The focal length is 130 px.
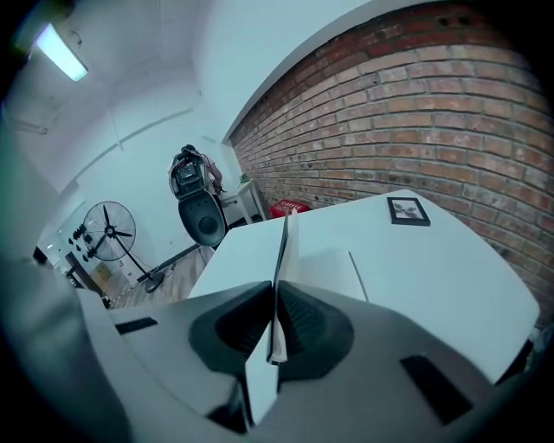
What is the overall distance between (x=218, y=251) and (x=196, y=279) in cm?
140.5

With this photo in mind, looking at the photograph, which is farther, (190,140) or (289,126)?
(190,140)

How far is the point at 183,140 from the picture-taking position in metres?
1.548

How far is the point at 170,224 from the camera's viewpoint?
5.748ft

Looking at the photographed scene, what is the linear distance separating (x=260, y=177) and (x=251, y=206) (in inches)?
31.18

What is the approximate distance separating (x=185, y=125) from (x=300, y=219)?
2.293 metres

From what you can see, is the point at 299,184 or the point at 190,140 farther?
the point at 190,140

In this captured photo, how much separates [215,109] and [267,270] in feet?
6.372

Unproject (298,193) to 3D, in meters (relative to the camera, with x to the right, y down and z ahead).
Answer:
(0.181, -0.209, 1.074)

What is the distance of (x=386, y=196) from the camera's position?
0.402 m

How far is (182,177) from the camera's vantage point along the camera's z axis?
3.162 ft

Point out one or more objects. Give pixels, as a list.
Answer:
- cover (281, 252)

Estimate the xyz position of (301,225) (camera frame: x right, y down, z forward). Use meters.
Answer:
(0.083, 0.024, 0.427)

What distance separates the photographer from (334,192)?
75.7 cm

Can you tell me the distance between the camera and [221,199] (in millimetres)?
1293

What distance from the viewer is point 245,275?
1.017ft

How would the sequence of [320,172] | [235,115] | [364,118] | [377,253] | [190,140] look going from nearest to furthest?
[377,253]
[364,118]
[320,172]
[235,115]
[190,140]

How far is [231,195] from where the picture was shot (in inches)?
50.16
